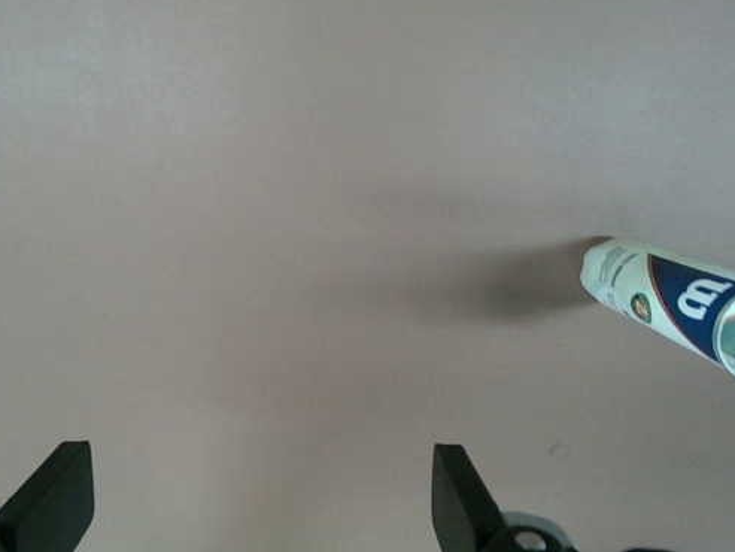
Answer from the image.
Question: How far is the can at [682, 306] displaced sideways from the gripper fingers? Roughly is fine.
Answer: Right: 322 millimetres.

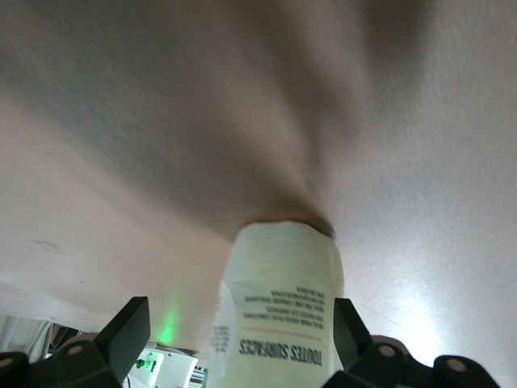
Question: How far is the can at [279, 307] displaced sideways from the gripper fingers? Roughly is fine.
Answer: Right: 19 millimetres.

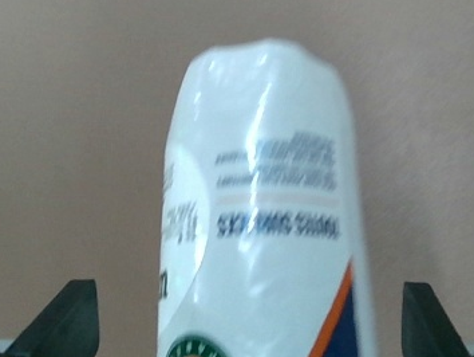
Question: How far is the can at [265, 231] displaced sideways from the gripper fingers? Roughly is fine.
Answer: Right: 5 millimetres.

